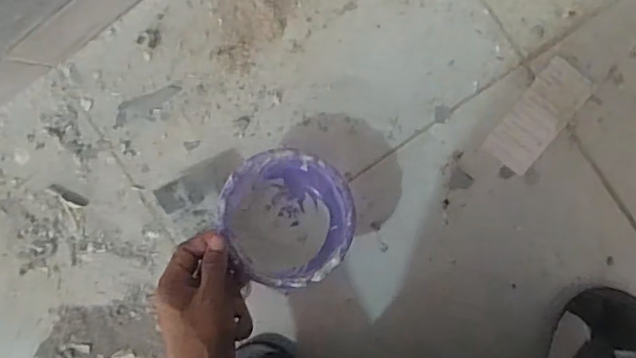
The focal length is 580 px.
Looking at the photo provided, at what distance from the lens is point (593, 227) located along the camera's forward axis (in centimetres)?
57.2

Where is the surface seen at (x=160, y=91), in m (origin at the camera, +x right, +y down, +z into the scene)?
(-0.167, -0.092, 0.614)

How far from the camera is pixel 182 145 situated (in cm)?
61.7

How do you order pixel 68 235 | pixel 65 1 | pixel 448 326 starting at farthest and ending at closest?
1. pixel 68 235
2. pixel 448 326
3. pixel 65 1

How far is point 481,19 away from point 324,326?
1.138ft

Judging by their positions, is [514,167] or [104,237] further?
[104,237]

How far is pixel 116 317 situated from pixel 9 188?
186mm

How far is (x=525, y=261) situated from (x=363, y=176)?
18.2 centimetres

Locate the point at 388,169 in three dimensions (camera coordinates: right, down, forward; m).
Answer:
(0.072, -0.009, 0.589)

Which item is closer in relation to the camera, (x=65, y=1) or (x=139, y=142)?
(x=65, y=1)

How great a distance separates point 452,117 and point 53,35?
0.400 m

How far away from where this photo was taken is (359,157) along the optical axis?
0.591 metres

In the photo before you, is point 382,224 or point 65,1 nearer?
point 65,1

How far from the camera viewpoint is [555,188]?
572 millimetres

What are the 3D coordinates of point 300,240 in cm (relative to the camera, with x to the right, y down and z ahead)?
(-1.9, 6.4, 59.8)

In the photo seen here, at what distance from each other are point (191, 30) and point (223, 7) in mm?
42

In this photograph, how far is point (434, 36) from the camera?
577 mm

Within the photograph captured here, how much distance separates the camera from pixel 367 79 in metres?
0.587

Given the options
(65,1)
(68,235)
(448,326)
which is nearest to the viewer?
(65,1)

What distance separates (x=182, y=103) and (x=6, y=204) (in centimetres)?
23.0

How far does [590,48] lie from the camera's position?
0.559 metres

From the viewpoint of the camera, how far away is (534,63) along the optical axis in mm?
567

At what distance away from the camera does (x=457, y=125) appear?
578mm
